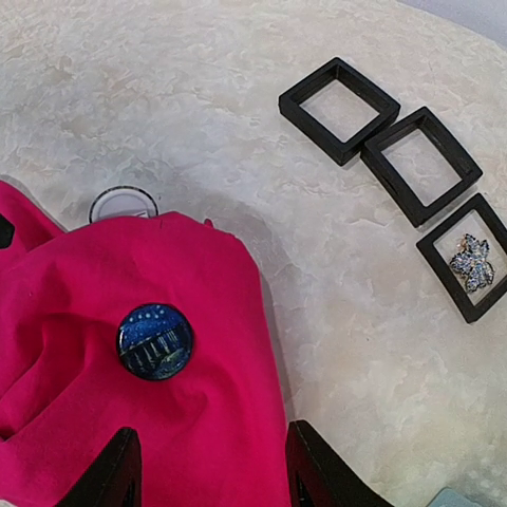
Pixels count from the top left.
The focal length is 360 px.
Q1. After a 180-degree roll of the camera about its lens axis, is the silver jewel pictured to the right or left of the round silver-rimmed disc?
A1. Left

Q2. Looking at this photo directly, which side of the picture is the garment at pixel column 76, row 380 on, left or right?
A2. Left

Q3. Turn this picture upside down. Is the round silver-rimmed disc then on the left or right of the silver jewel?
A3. Right

